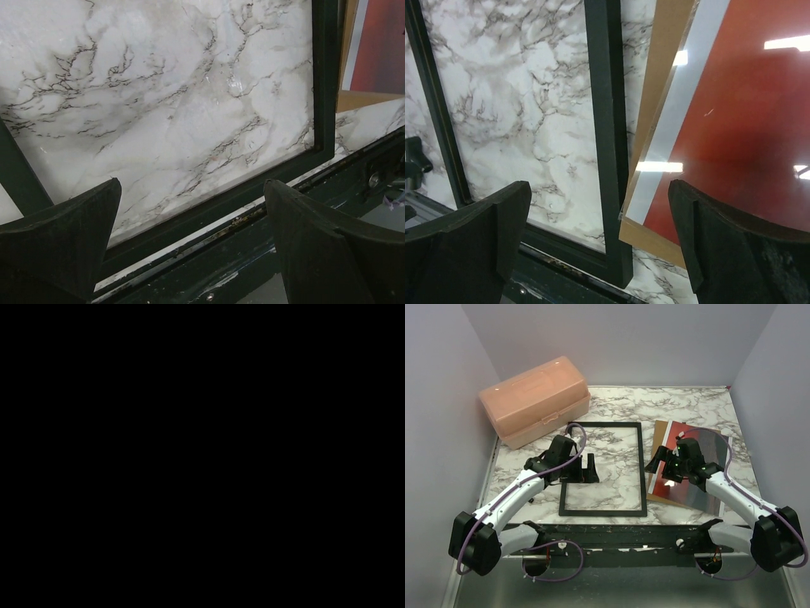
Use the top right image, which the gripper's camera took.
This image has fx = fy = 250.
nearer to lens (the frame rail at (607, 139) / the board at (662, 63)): the board
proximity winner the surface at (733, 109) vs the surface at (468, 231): the surface at (468, 231)
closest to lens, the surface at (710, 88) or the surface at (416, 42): the surface at (710, 88)
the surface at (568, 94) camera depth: 24.4 centimeters
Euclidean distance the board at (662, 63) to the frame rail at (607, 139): 7.3 centimeters
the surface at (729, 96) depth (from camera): 16.2 centimeters
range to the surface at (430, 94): 36.8 centimeters
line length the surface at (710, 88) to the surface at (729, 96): 1.3 centimeters
